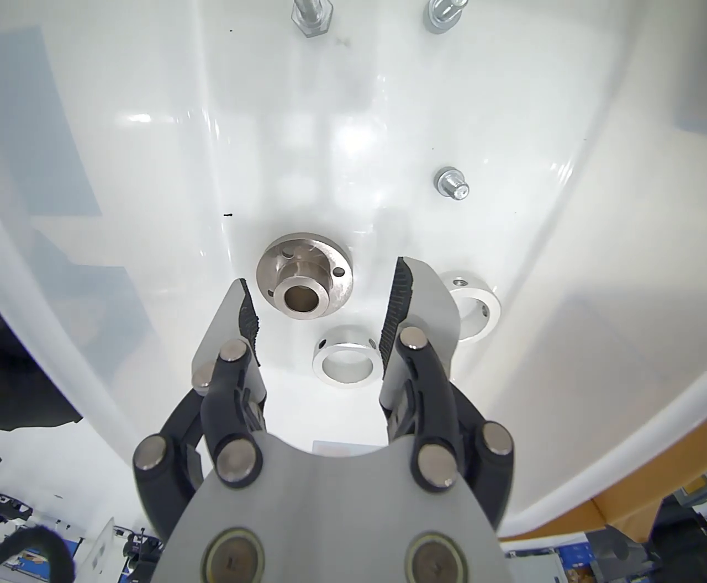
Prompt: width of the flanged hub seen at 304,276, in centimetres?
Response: roughly 5.4 cm

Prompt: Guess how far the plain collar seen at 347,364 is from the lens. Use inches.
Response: Somewhere near 8.3 in.

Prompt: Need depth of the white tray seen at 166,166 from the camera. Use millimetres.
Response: Around 128 mm.

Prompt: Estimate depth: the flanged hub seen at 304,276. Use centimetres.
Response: About 13.6 cm from the camera.

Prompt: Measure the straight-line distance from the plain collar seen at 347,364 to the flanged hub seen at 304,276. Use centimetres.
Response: Around 10.4 cm.

